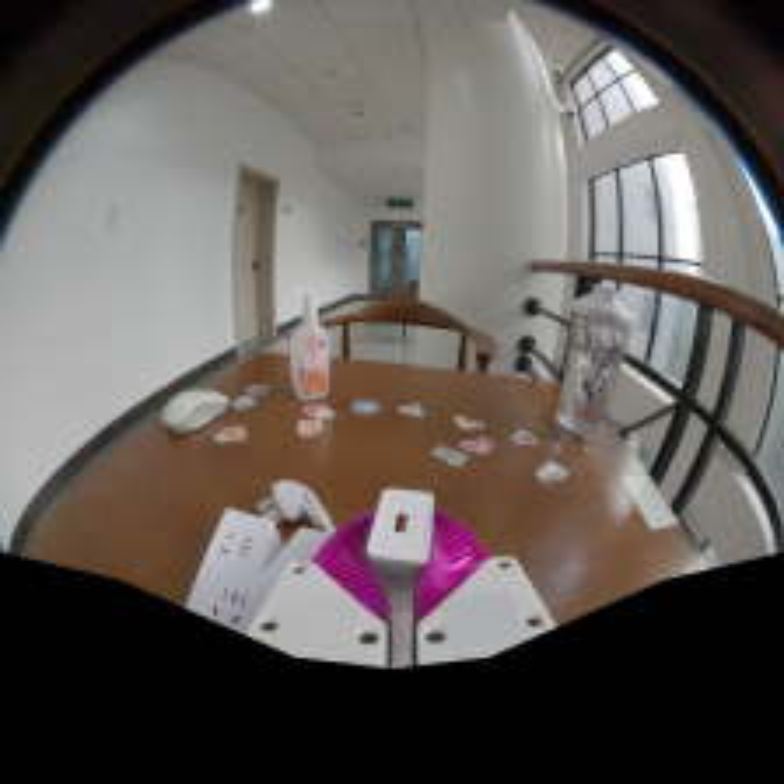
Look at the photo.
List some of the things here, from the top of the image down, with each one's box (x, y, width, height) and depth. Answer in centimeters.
- clear plastic water bottle: [556, 284, 78, 154]; 29.7 cm
- white pump bottle: [290, 294, 39, 105]; 40.2 cm
- wooden chair: [322, 301, 175, 73]; 112.4 cm
- white computer mouse: [161, 388, 67, 46]; 32.7 cm
- small colorful sticker: [354, 399, 28, 17]; 43.0 cm
- small colorful sticker: [298, 420, 24, 18]; 36.9 cm
- small colorful sticker: [217, 427, 31, 17]; 33.7 cm
- small colorful sticker: [458, 438, 36, 17]; 35.3 cm
- white paper: [186, 508, 94, 122]; 13.3 cm

